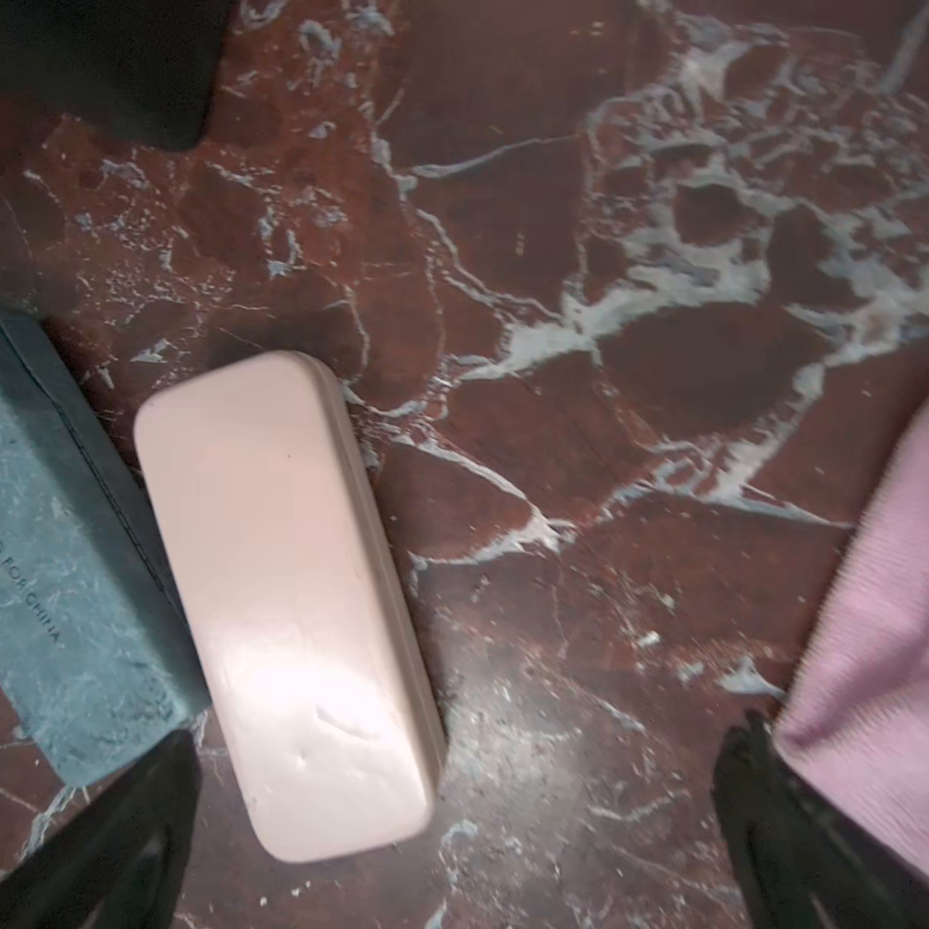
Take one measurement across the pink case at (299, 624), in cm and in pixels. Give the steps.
Physical size ≈ 16.4 cm
Edges: (222, 368), (368, 848)
Size in the image = √((368 - 222)² + (848 - 368)²) = 502 px
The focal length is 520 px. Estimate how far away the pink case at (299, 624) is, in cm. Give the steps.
Distance from the camera = focal length × physical size / size in the image = 520 × 16.4 / 502 = 17.0 cm
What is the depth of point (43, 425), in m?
0.187
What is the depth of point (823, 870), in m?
0.066
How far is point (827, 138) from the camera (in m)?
0.178
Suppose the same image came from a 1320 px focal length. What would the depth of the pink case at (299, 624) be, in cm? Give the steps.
Distance from the camera = focal length × physical size / size in the image = 1320 × 16.4 / 502 = 43.1 cm
